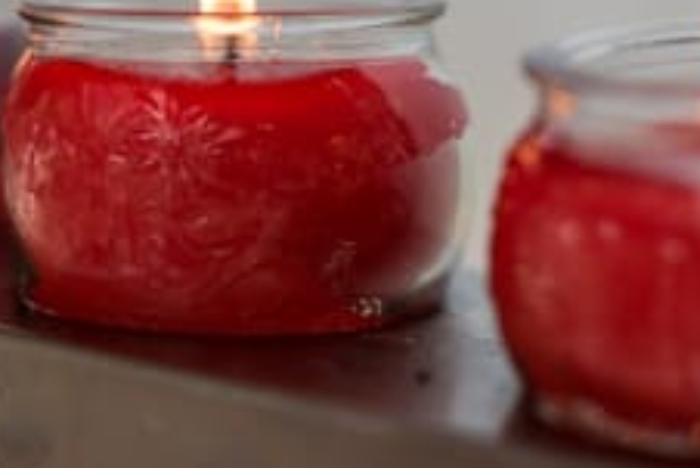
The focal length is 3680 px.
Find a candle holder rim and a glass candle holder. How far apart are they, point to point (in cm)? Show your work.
Candle holder rim: at (190, 10), depth ~ 52.1 cm
Glass candle holder: at (230, 165), depth ~ 49.8 cm
Gap across the image ~ 2.2 cm
Depth gap = 52.1 - 49.8 = 2.3 cm
Distance = sqrt(gap across the image**2 + depth gap**2) = sqrt(2.2**2 + 2.3**2) = 3.2 cm
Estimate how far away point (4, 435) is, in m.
0.52
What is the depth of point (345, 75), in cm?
50.9
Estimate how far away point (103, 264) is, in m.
0.51
